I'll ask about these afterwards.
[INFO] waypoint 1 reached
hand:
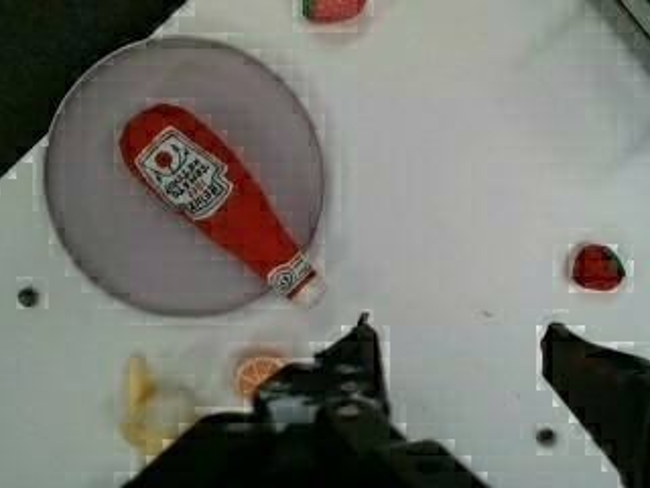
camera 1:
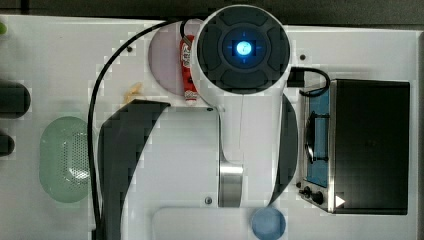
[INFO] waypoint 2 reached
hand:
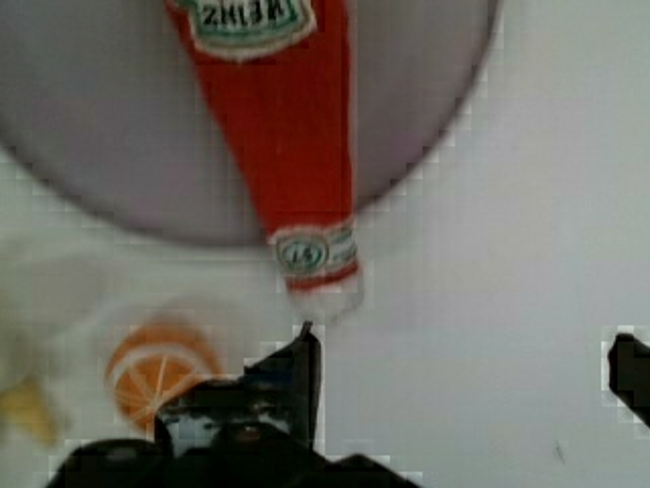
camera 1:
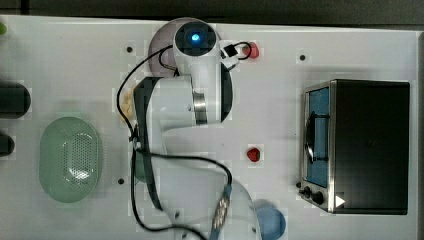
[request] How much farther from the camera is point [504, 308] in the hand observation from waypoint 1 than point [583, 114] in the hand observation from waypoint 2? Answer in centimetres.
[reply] 27.2 centimeters
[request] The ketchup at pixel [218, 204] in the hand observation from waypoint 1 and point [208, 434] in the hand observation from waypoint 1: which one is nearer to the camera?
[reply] point [208, 434] in the hand observation from waypoint 1
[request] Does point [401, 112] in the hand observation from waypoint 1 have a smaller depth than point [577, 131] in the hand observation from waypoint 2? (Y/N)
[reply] N
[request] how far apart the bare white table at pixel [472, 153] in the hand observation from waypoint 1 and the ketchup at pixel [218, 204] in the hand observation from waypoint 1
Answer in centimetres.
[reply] 23.6 centimeters
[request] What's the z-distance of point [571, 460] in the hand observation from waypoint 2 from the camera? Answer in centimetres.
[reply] 26.9 centimeters
